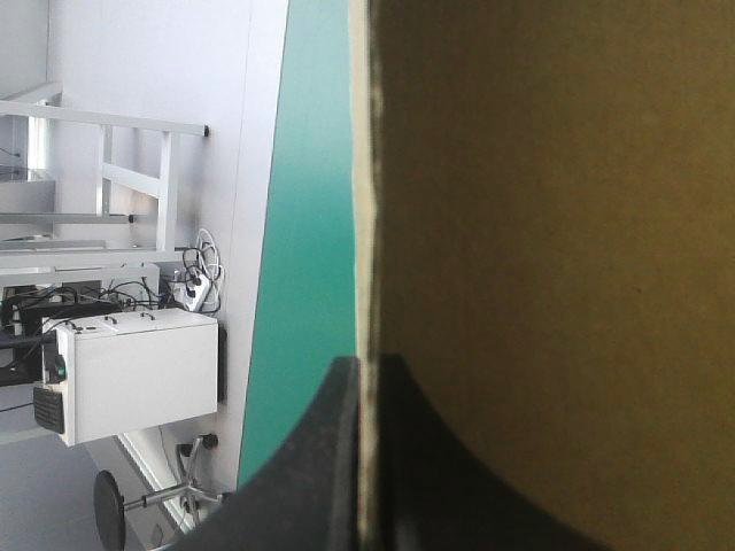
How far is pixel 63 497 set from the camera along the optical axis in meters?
2.955

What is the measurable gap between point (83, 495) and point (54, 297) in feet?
3.774

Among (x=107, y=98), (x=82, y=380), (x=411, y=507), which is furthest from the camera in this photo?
(x=107, y=98)

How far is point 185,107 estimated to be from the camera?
2.571 meters

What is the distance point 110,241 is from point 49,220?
321mm

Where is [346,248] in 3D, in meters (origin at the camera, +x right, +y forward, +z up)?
(-0.014, 0.459, -0.001)

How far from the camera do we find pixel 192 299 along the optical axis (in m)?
2.569

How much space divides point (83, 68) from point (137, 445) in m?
2.348

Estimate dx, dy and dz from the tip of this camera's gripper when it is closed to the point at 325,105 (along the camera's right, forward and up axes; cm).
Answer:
(-3.3, 35.3, 15.0)

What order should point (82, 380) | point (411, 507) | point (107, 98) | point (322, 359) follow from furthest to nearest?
1. point (107, 98)
2. point (82, 380)
3. point (322, 359)
4. point (411, 507)

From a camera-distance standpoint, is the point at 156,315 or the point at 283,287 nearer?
the point at 283,287

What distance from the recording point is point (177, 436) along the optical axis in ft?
9.350

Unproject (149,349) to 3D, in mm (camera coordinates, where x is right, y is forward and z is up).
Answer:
(-831, 2224, -399)

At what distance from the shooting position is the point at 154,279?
2685mm

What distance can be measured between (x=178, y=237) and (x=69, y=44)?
202.2 centimetres

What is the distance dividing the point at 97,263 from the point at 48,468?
143.7 cm

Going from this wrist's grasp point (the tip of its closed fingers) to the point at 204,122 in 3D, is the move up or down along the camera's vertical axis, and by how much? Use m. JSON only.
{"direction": "up", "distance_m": 0.569}

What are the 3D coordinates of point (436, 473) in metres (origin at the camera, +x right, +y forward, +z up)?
(0.010, 0.074, -0.030)

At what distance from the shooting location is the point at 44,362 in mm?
2249

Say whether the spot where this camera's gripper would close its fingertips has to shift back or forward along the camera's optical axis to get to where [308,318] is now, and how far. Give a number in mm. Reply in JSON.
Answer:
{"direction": "forward", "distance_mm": 384}

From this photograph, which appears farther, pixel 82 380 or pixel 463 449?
pixel 82 380

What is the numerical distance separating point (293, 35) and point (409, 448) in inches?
19.02

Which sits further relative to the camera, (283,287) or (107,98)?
(107,98)

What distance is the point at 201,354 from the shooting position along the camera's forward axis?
2.379 m

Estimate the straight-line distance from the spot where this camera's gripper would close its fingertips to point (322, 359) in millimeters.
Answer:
377

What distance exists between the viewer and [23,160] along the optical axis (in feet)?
14.670

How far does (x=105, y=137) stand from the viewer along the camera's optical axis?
10.060 ft
